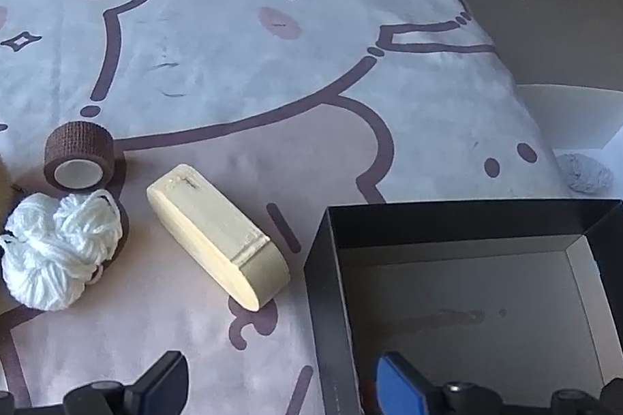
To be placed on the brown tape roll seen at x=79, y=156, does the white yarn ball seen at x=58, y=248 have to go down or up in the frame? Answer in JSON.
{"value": "up"}

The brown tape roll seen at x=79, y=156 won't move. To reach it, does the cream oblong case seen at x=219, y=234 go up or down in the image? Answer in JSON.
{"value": "up"}

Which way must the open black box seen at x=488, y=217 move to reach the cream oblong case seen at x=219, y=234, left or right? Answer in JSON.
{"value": "left"}

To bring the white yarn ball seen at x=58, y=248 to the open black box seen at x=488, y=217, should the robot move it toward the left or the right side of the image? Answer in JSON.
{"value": "right"}

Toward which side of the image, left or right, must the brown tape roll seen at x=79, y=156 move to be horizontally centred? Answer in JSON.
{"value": "right"}

